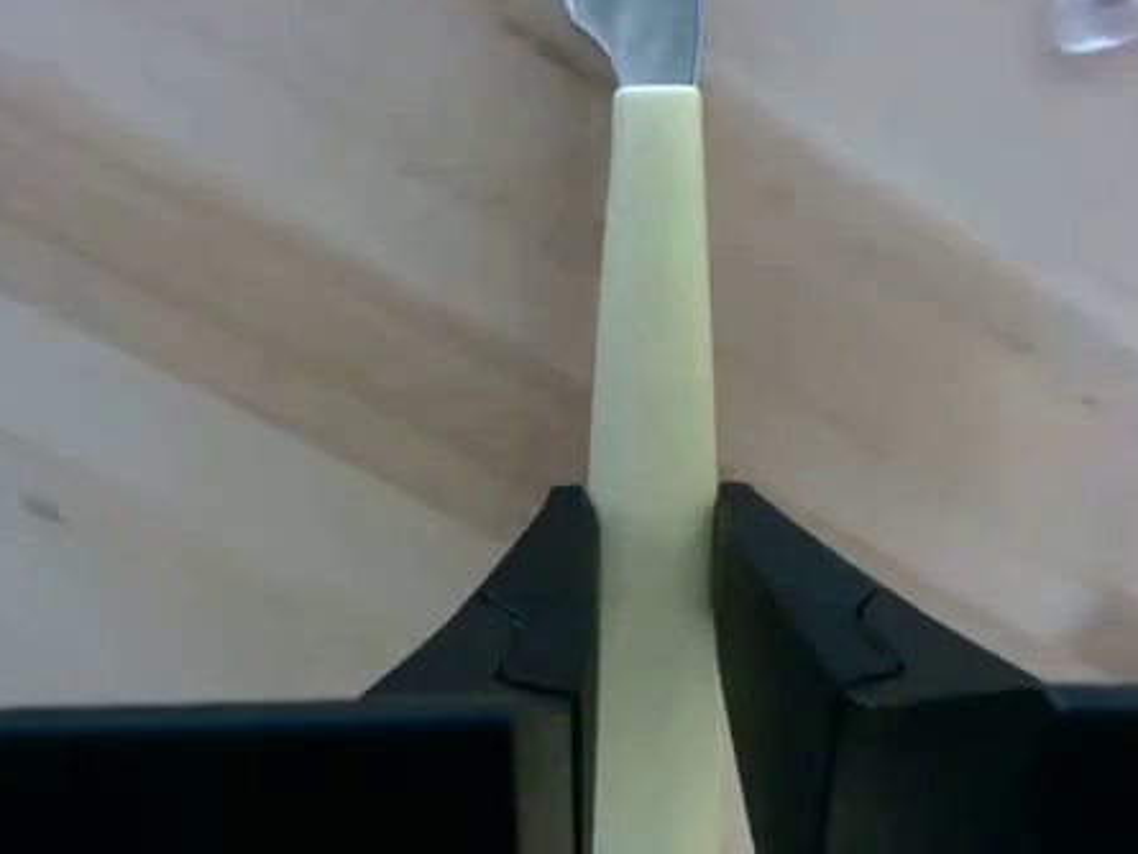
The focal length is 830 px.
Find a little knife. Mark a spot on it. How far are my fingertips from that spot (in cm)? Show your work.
Where the fingertips would meet: at (667, 529), depth ~ 10.9 cm
Little knife: at (650, 267), depth ~ 9.3 cm
Ahead = object depth - fingertip depth = 9.3 - 10.9 = -1.6 cm
Right of the fingertips ~ -0.3 cm
Down from the fingertips ~ -3.2 cm
Distance = sqrt(ahead**2 + right**2 + down**2) = sqrt((-1.6)**2 + (-0.3)**2 + (-3.2)**2) = 3.6 cm
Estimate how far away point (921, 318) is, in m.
0.118
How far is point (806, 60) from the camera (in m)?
0.111
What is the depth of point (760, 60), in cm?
11.1
